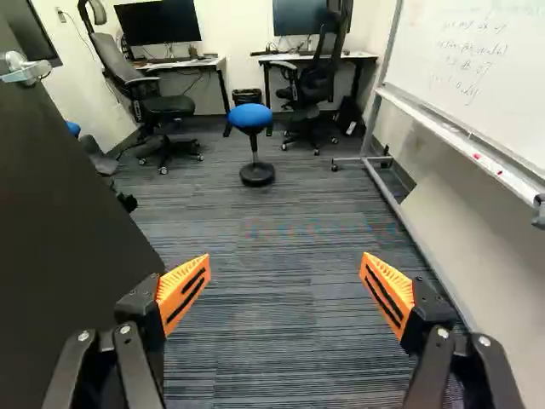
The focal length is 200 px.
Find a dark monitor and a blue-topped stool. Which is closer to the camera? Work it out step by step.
Dark monitor: at (163, 21), depth: about 207.4 cm
Blue-topped stool: at (250, 118), depth: about 139.1 cm
Compare the depths: 139.1 < 207.4
Closer to the camera: blue-topped stool
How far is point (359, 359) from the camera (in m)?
0.86
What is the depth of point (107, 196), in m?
0.74
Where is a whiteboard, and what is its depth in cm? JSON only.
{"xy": [468, 57], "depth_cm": 77.7}
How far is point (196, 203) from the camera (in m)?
1.64
